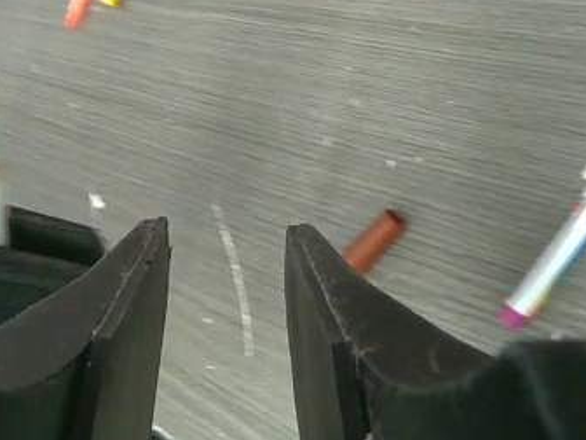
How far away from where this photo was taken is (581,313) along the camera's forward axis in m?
0.260

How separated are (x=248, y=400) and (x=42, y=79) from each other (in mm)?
261

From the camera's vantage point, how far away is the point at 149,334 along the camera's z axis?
117mm

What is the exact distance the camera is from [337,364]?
0.077 meters

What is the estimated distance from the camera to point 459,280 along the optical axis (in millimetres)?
286

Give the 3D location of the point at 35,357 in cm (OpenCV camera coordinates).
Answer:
(-2.8, 1.5, 7.4)

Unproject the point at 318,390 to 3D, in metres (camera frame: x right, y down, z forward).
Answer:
(0.003, 0.022, 0.092)

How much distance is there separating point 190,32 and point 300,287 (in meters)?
0.296

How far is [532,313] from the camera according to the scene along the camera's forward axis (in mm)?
264

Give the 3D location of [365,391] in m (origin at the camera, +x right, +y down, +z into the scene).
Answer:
(0.006, 0.015, 0.063)

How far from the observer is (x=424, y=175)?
295mm

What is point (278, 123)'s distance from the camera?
33.9 cm

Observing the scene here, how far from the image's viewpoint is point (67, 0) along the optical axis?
0.443m

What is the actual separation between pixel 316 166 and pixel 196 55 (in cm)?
10.4

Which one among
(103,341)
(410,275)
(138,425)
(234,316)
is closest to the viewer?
(103,341)

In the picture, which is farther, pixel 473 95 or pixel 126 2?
pixel 126 2

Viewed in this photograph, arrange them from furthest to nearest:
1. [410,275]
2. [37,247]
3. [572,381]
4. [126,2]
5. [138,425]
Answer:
[126,2]
[410,275]
[37,247]
[138,425]
[572,381]

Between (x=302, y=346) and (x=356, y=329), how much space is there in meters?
0.022

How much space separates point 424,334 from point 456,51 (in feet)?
0.737

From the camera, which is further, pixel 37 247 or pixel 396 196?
pixel 396 196

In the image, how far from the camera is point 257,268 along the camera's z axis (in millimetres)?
343

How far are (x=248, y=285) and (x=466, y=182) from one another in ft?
0.395
